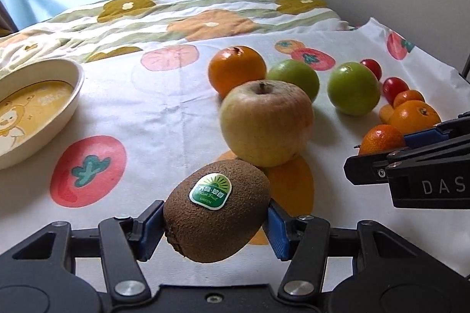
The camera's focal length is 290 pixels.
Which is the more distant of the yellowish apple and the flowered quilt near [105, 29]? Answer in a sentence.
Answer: As for the yellowish apple and the flowered quilt, the farther away is the flowered quilt.
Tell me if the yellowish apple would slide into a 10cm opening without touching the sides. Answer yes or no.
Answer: Yes.
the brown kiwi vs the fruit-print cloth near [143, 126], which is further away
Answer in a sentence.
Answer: Between the brown kiwi and the fruit-print cloth near [143, 126], the more distant from the lens is the fruit-print cloth.
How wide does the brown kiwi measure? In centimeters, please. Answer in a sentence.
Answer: The true width of the brown kiwi is 5.7cm.
